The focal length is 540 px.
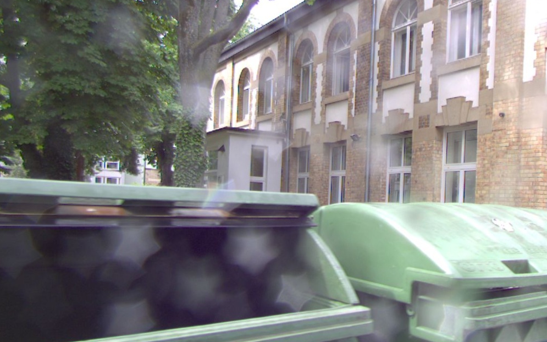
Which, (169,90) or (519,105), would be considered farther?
(169,90)

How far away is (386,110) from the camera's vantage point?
13758 mm

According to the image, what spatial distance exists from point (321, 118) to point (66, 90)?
7.18 m

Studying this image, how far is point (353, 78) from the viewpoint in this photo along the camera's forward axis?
15.3 metres

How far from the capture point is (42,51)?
526 inches

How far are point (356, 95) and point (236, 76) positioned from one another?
369 inches

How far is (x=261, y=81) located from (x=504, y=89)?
12.2 metres

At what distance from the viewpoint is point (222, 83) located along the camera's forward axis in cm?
2448

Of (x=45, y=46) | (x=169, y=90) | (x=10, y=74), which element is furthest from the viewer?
(x=169, y=90)

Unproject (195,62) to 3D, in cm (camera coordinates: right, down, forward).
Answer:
(-142, -194, 1051)

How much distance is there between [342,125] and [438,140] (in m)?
3.87

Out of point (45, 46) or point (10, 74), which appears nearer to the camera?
point (45, 46)

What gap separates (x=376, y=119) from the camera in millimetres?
14262

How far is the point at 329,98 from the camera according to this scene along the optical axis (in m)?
16.6

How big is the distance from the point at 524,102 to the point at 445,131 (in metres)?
2.58

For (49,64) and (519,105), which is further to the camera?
(49,64)

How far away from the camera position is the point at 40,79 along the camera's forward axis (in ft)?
43.9

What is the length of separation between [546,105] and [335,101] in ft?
23.7

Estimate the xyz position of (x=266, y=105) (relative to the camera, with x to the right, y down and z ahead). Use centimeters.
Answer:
(-19, -232, 2036)

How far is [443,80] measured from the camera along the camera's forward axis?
12.2 meters

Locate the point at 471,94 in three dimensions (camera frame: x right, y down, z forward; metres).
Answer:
(4.28, -1.58, 11.37)

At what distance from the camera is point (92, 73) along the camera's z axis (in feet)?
43.6

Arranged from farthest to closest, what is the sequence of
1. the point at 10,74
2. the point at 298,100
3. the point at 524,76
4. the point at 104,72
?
the point at 298,100 > the point at 10,74 > the point at 104,72 > the point at 524,76
